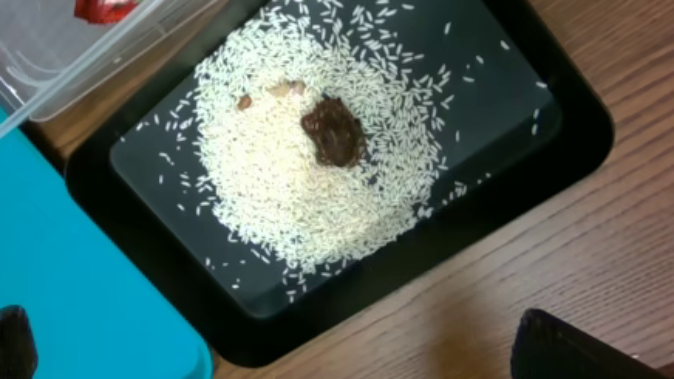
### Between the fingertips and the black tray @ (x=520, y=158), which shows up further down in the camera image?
the fingertips

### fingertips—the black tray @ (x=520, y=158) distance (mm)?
255 mm

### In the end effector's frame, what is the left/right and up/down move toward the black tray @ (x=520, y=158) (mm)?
right 148 mm / down 57 mm

